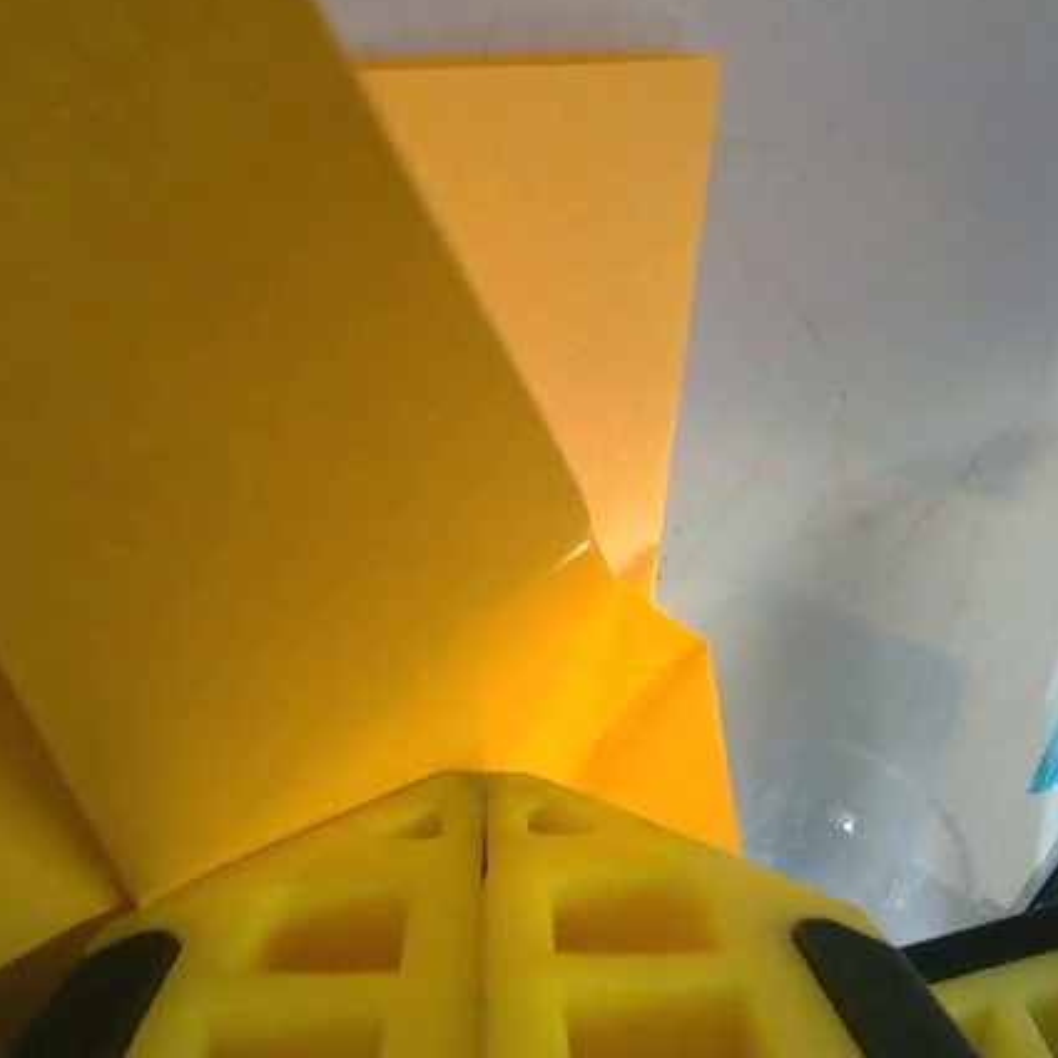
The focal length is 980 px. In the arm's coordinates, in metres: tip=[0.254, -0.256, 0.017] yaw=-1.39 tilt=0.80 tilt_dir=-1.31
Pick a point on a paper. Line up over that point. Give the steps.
Paper: pixel (170, 411)
Going straight down, the gripper lands at: (475, 816)
Gap right in the picture ≈ -0.027 m
Gap up in the picture ≈ 0.049 m
Picture right, in the arm's axes = (cos(yaw), sin(yaw)) = (cos(-1.39), sin(-1.39)) = (0.180, -0.984)
Picture up, in the arm's axes = (-sin(yaw), cos(yaw)) = (0.984, 0.180)
Move = gap right * picture right + gap up * picture up = -0.027 * (0.180, -0.984) + 0.049 * (0.984, 0.180) = (0.043, 0.035) m
Goal = tip + move = (0.254, -0.256) + (0.043, 0.035) = (0.297, -0.221) m
Distance to move = sqrt(0.043^2 + 0.035^2) = 0.055 m
Already lined up (within 0.02 m)? 0.055 >= 0.02, so no
